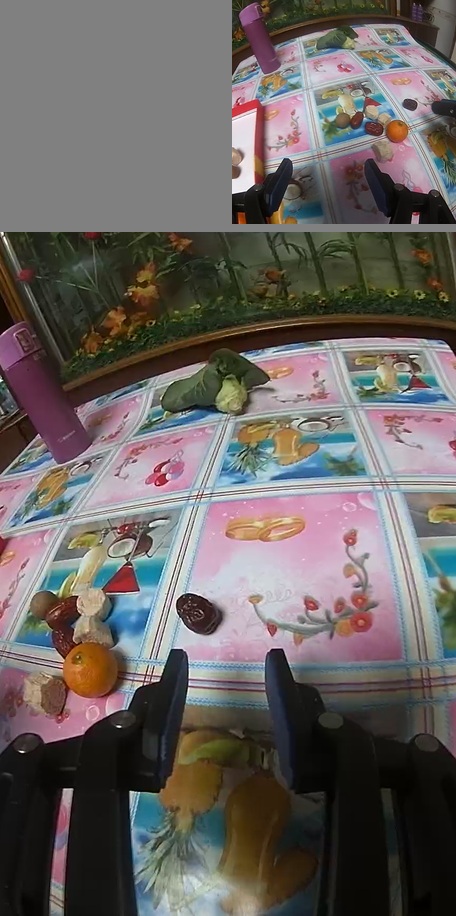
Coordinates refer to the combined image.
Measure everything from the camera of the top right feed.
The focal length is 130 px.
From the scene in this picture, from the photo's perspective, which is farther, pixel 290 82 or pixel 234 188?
pixel 290 82

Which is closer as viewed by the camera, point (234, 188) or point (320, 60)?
point (234, 188)

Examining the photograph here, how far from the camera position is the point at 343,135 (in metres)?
0.19

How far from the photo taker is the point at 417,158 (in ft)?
0.52

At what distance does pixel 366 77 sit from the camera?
27.7 cm

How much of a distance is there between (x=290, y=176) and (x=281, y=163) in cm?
1.4

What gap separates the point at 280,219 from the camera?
0.361ft

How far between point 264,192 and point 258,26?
363 millimetres

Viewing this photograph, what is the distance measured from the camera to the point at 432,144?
168 mm

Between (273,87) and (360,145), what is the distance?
0.24m

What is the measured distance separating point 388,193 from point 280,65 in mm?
412

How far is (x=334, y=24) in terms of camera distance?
3.323 feet

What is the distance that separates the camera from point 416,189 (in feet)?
0.42

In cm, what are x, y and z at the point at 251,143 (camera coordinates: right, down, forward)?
(-15.4, 4.9, 17.9)

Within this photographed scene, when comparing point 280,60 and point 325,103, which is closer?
point 325,103

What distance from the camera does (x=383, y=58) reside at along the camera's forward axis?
0.34 m

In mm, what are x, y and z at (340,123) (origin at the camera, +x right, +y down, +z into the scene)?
(-5, 15, 188)
